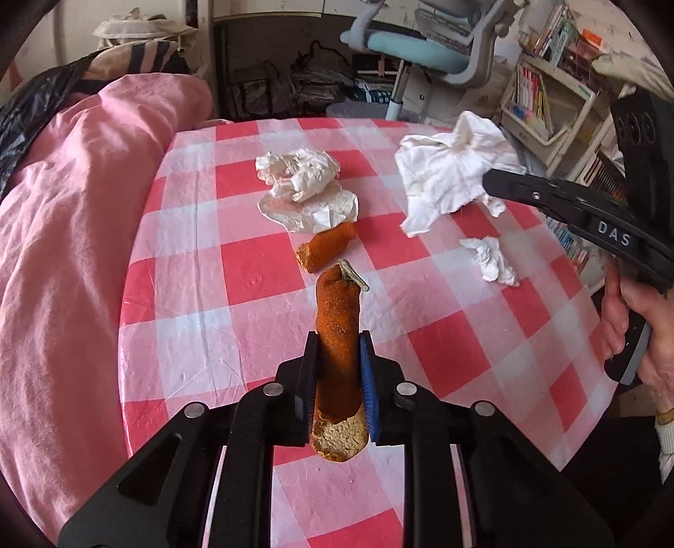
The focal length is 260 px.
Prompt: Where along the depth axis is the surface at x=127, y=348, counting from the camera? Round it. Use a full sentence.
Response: The surface at x=127, y=348 lies at roughly 13 centimeters from the camera.

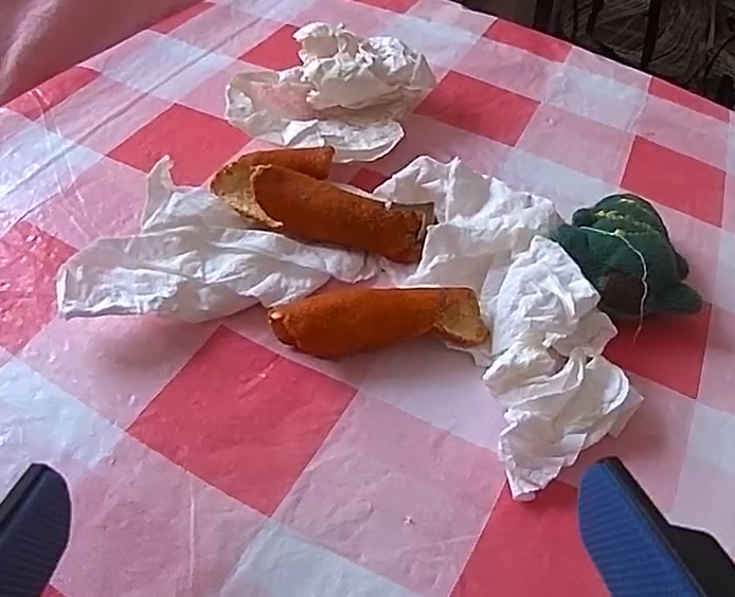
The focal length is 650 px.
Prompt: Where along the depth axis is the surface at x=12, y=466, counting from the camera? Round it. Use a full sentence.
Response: The surface at x=12, y=466 lies at roughly 18 centimeters from the camera.

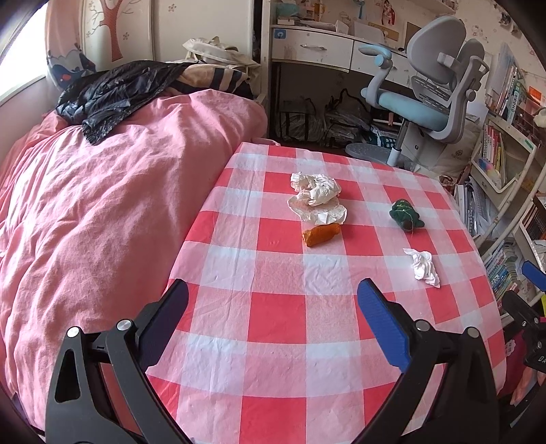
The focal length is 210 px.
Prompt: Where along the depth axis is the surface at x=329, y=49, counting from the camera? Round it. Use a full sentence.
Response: The surface at x=329, y=49 lies at roughly 77 centimeters from the camera.

